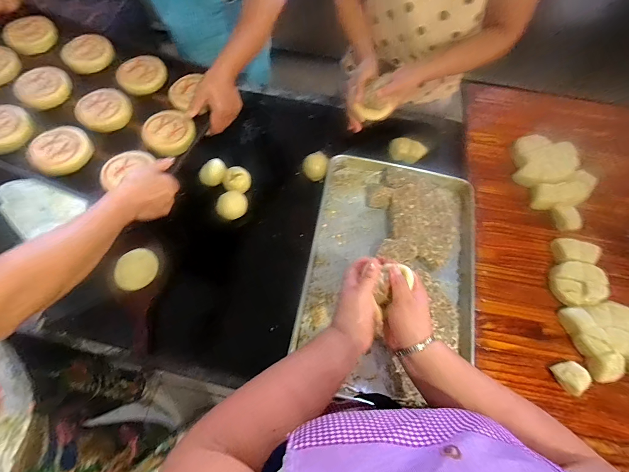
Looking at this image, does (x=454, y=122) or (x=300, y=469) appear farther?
(x=454, y=122)

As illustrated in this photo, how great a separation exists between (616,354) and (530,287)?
19.5cm

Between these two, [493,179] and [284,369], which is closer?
[284,369]

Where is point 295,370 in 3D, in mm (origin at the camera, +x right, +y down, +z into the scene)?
(-24, 164, 372)

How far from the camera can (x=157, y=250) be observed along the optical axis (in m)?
0.794

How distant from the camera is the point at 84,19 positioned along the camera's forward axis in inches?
41.59

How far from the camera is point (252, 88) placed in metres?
1.105

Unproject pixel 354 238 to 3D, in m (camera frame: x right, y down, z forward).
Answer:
(0.108, 0.007, 0.823)

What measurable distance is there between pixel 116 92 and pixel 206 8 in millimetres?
383

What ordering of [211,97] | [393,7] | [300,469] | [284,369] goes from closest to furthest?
[300,469] < [284,369] < [211,97] < [393,7]

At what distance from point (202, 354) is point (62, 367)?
0.393 meters

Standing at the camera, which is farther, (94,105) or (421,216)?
(421,216)

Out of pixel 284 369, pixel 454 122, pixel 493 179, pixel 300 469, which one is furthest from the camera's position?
pixel 454 122

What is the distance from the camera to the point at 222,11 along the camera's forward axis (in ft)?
2.811

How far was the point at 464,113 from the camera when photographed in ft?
3.298

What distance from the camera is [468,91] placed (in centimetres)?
97.7

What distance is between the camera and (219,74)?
24.39 inches

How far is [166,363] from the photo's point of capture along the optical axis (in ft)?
2.288

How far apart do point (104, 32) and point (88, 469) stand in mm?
1340

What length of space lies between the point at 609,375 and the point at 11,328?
1.053 metres

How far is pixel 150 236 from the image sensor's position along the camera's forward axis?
0.794 metres

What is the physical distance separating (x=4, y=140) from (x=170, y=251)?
1.263 ft

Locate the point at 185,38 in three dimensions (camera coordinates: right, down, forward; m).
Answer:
(-0.385, -0.585, 0.908)
